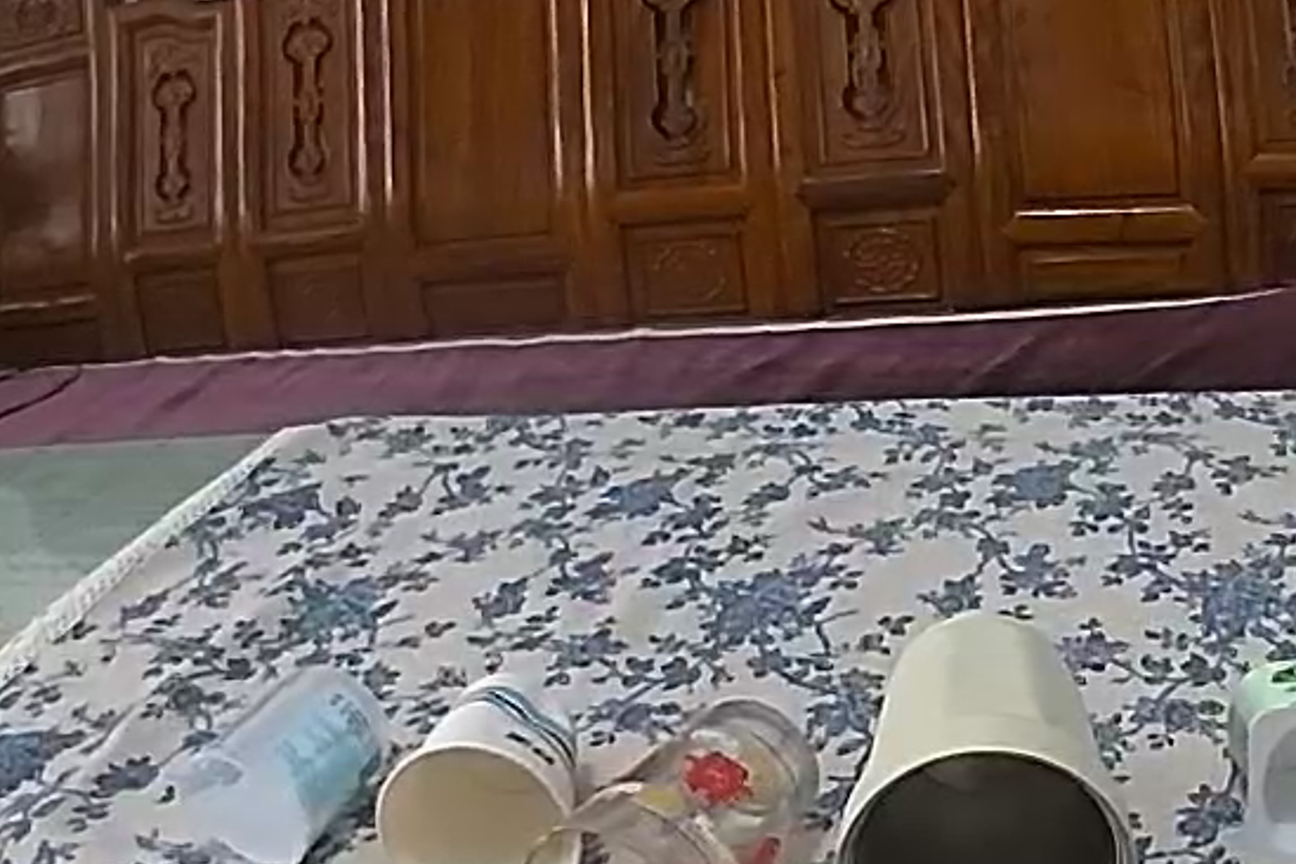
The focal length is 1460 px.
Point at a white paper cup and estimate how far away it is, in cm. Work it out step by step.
Position in the image: (468, 808)
Opposite edges: (425, 739), (542, 846)
Apparent span = sqrt((542 - 425)^2 + (846 - 739)^2) = 159 px
Physical span ≈ 5.6 cm
Depth = focal length * physical span / apparent span = 1460 * 5.6 / 159 = 51.4 cm
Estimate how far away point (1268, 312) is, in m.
1.39
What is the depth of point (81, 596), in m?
0.82
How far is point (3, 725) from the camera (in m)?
0.68
